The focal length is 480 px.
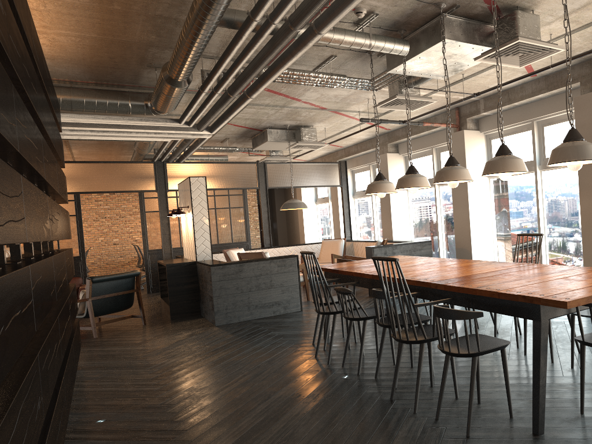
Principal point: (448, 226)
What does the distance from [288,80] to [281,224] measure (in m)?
12.8

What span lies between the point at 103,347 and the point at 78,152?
653 centimetres

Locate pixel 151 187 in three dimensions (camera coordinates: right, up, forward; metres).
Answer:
(-5.92, 0.79, 9.60)

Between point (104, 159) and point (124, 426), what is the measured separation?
10.3m

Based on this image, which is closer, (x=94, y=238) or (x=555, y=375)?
(x=555, y=375)

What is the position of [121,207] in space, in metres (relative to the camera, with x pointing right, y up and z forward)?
(-9.00, 0.52, 13.24)

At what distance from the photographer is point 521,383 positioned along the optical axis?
3543mm

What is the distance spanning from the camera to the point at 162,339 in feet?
19.3

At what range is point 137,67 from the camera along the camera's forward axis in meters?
5.20

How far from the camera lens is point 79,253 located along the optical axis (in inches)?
383

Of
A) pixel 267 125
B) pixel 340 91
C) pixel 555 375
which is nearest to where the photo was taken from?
pixel 555 375

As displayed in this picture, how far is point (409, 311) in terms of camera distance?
3150mm

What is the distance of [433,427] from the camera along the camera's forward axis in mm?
2923

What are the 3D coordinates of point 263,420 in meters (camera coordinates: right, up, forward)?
(-1.23, -1.29, 3.20)

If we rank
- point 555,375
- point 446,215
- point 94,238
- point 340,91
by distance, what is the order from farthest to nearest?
1. point 94,238
2. point 446,215
3. point 340,91
4. point 555,375

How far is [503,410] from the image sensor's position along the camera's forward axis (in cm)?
310

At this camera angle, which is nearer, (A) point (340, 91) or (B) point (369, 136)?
(A) point (340, 91)

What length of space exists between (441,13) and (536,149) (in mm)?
3641

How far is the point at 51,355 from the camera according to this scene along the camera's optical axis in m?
2.51

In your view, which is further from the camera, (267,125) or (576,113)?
(267,125)

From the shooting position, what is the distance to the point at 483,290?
3.06m

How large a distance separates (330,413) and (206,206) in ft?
17.5

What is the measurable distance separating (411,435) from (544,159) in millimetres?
5424
